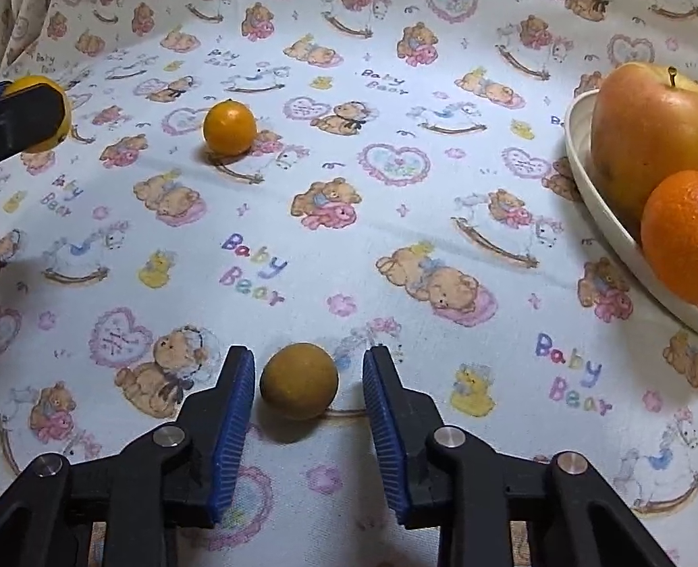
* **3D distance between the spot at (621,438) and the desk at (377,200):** 15 centimetres
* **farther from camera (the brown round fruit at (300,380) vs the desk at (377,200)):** the desk
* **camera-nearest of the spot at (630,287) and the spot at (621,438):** the spot at (621,438)
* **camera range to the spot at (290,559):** 10 centimetres
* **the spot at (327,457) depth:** 12 centimetres
